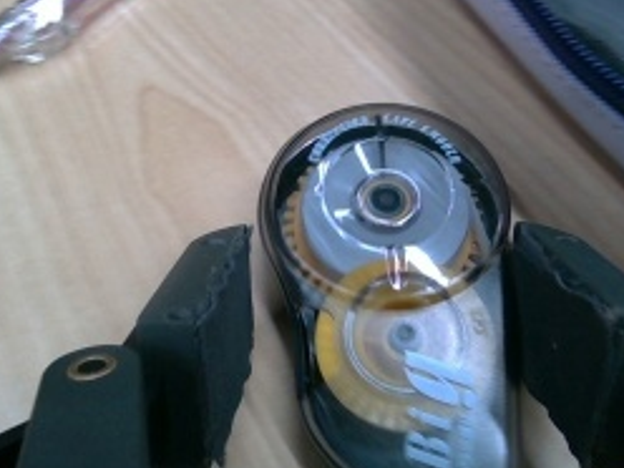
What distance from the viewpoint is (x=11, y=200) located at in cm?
12.9

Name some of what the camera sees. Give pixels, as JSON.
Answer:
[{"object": "clear correction tape dispenser", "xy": [388, 298]}]

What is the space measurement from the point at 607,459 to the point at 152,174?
0.350ft

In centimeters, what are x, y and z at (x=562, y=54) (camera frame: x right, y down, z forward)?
(4.7, -3.4, 10.0)

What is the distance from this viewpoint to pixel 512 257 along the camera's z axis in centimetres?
8.9

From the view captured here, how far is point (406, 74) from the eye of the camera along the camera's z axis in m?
0.142

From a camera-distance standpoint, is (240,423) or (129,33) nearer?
(240,423)

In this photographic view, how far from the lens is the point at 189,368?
6.8 cm

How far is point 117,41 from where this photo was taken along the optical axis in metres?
0.154

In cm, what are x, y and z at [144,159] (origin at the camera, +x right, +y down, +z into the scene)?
(-4.0, -1.8, 13.3)

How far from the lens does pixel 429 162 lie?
3.80 inches

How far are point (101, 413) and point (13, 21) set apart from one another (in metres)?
0.126

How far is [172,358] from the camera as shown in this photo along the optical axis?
0.068 meters

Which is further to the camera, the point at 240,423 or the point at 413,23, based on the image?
the point at 413,23

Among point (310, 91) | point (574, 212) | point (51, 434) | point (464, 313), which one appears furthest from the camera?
point (310, 91)

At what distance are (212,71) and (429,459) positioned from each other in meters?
0.111

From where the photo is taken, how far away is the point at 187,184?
0.421ft
